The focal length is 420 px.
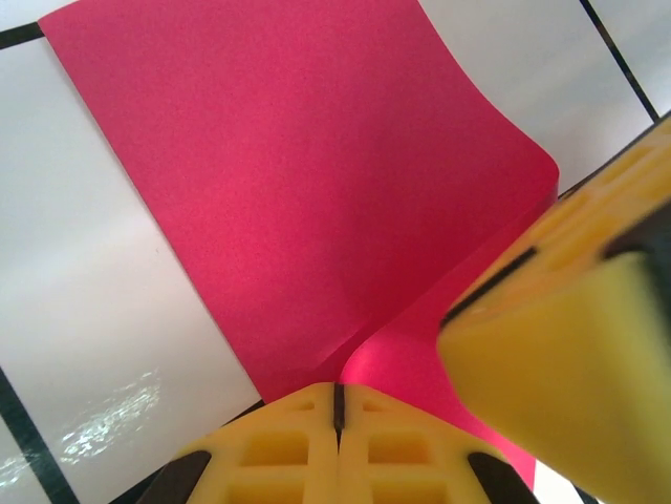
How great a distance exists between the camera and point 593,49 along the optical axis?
140mm

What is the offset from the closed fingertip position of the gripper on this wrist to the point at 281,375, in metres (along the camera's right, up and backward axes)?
(-0.013, 0.007, -0.001)

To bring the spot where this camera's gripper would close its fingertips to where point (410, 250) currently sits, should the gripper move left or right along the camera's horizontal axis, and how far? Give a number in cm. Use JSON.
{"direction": "right", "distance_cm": 1.9}

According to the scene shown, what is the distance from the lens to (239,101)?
10.3cm

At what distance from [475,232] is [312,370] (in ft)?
0.190

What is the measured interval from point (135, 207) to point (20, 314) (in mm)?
31

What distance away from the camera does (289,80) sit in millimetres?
108

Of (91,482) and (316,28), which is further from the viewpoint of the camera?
(316,28)

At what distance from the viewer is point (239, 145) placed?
0.101 m

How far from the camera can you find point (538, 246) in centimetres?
6.5

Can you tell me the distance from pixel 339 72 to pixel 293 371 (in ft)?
0.258

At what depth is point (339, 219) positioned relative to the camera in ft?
0.344

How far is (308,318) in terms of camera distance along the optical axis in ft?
0.323

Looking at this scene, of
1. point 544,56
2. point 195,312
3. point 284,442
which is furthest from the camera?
point 544,56

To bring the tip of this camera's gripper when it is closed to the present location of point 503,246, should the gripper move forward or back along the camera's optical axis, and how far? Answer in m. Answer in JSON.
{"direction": "forward", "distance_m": 0.023}

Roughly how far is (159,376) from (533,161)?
0.385 ft

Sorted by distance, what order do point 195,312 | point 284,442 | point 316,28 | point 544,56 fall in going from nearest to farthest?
point 284,442 → point 195,312 → point 316,28 → point 544,56

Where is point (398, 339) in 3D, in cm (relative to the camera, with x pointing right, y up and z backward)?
(1.6, -2.1, -10.3)

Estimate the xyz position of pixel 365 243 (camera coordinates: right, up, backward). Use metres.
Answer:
(0.008, 0.003, -0.106)

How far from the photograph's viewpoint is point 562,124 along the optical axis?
0.428 ft

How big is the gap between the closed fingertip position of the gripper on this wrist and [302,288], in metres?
0.028

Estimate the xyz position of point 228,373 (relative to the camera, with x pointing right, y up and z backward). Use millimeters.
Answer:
(-24, -26, -92)

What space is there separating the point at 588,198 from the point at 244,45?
88mm

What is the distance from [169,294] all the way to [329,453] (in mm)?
50

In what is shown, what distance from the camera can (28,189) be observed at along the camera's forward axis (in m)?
0.088

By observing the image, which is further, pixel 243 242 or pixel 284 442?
pixel 243 242
